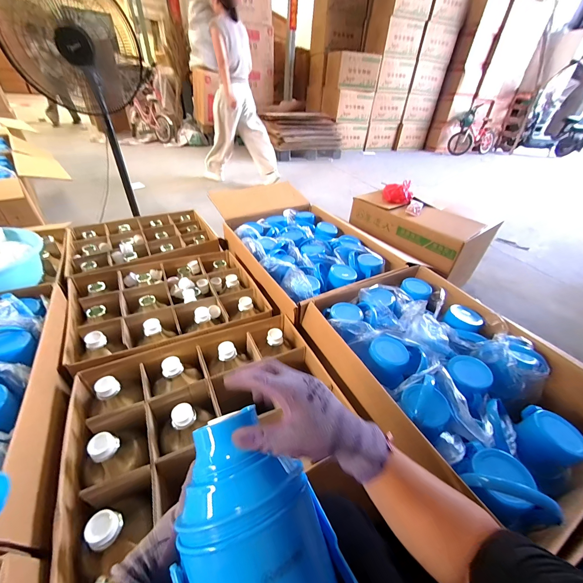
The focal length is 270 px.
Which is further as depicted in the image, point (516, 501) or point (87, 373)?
point (87, 373)

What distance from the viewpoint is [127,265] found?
1079mm

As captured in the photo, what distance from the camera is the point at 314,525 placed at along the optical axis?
311 millimetres

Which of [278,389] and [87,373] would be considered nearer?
[278,389]

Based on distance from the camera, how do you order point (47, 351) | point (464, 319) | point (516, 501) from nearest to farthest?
point (516, 501) < point (47, 351) < point (464, 319)

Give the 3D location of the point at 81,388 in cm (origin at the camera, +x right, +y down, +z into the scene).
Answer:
(-52.5, 24.2, 67.9)

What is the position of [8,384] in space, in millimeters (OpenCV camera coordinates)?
(-637, 209, 611)

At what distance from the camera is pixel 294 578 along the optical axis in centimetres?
27.2

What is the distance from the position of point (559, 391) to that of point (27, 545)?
47.90 inches

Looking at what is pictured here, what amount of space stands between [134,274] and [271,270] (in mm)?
540

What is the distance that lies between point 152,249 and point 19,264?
43.8 centimetres

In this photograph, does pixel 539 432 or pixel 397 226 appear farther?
pixel 397 226

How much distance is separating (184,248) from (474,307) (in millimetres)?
1137

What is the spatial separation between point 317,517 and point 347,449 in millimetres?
118

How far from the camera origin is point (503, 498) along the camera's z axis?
483 millimetres

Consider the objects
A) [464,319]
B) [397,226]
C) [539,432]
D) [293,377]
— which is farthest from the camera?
[397,226]

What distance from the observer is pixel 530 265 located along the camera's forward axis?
6.520 feet

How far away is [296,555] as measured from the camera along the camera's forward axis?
0.281 metres

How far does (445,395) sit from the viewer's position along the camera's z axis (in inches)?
25.02

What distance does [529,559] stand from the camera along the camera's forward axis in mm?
277

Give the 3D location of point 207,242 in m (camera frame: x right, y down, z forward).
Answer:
(-0.384, -0.223, 1.243)

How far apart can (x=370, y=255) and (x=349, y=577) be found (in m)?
0.965

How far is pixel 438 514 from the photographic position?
295 mm
